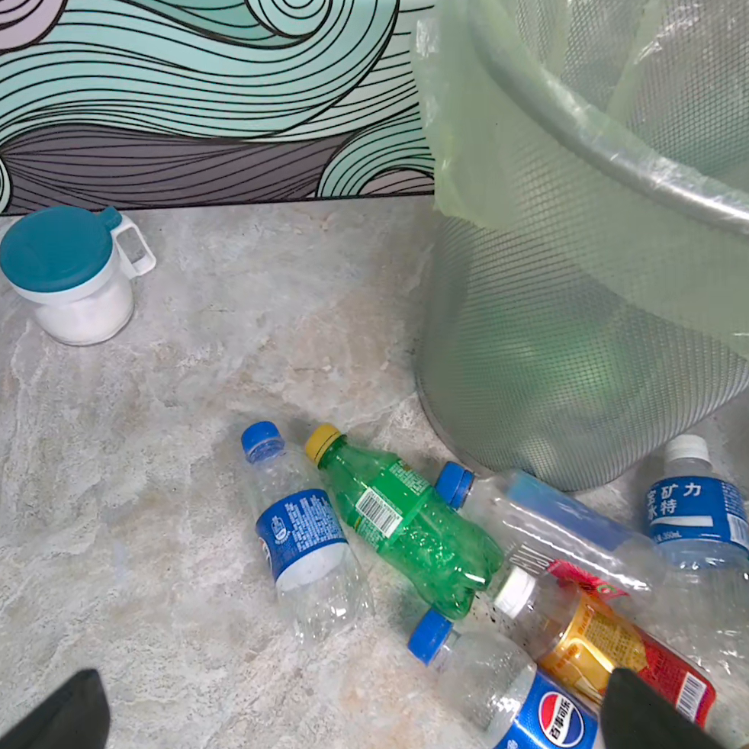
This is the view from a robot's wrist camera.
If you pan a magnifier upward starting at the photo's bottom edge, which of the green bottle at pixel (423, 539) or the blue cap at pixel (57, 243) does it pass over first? the green bottle
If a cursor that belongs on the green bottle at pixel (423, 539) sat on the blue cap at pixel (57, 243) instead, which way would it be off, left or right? left
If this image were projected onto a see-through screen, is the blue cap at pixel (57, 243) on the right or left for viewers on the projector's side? left
